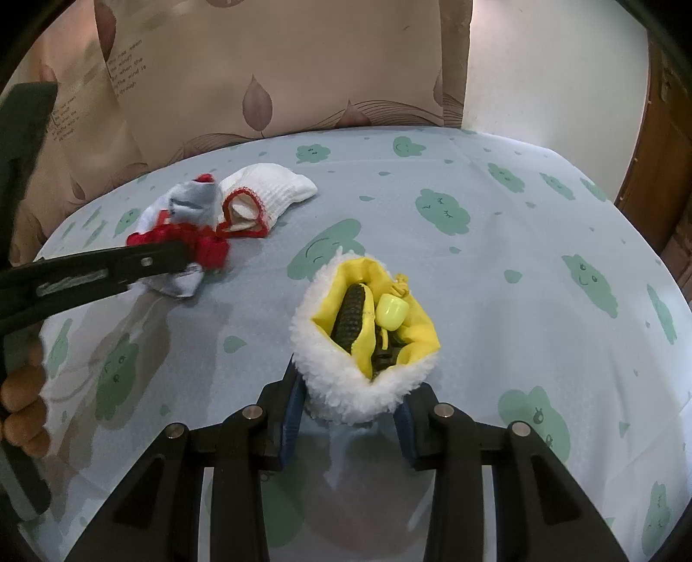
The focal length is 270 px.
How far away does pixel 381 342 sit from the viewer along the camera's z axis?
10.2 cm

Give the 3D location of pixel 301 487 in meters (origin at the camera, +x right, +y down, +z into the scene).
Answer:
(-0.019, 0.082, 0.090)

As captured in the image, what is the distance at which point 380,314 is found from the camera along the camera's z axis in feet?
0.33

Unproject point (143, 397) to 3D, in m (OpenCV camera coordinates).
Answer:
(-0.122, 0.063, 0.118)

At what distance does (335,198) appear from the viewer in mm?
228

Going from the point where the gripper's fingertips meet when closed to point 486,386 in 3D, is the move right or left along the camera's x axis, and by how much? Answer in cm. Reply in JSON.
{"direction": "right", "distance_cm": 6.8}

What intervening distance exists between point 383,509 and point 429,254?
5.99 inches

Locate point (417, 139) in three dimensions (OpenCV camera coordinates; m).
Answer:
(0.101, -0.216, 0.320)

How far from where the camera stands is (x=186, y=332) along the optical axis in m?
0.15

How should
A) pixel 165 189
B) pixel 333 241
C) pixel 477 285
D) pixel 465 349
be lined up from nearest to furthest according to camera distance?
pixel 465 349 < pixel 477 285 < pixel 333 241 < pixel 165 189

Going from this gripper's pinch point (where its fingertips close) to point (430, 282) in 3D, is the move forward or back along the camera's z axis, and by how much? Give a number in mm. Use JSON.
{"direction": "forward", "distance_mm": 27}

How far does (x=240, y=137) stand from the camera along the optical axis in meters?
0.36

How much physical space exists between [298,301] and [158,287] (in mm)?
107

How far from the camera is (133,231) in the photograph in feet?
0.82

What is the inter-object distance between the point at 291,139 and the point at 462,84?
0.917 feet

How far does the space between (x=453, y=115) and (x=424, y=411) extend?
0.44m

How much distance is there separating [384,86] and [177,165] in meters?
0.37

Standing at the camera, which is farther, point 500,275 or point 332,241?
point 332,241

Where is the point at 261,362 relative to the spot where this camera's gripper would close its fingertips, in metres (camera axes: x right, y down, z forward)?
(-0.044, 0.000, 0.002)

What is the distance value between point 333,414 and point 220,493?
56 mm

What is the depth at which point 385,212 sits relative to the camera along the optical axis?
0.21 meters

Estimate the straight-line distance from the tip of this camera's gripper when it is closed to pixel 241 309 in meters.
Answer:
0.07

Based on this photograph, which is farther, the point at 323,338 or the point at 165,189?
the point at 165,189

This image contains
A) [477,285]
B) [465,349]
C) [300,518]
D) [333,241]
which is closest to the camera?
[300,518]

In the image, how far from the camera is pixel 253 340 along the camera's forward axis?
14.0cm

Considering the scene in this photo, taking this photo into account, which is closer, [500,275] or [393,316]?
[393,316]

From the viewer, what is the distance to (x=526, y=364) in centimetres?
11.4
